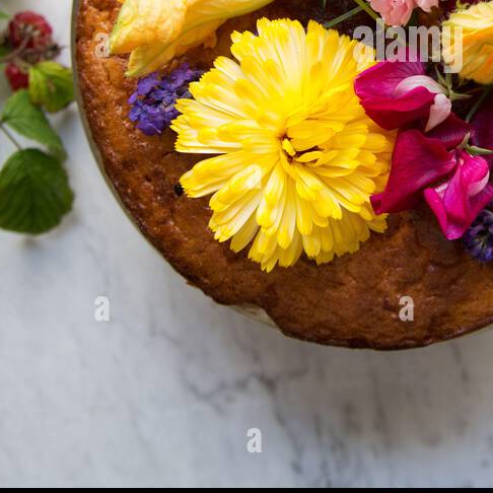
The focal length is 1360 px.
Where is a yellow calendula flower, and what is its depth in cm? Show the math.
Position in the image: (285, 143)
Endpoints: (270, 19), (296, 259)
Span in the image = sqrt((296 - 270)^2 + (259 - 19)^2) = 241 px
Physical span ≈ 7.7 cm
Depth = focal length * physical span / span in the image = 1360 * 7.7 / 241 = 43.5 cm
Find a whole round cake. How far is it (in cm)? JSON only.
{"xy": [384, 38], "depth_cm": 45.6}
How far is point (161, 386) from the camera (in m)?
0.56
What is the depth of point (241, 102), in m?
0.43
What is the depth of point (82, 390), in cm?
56.0
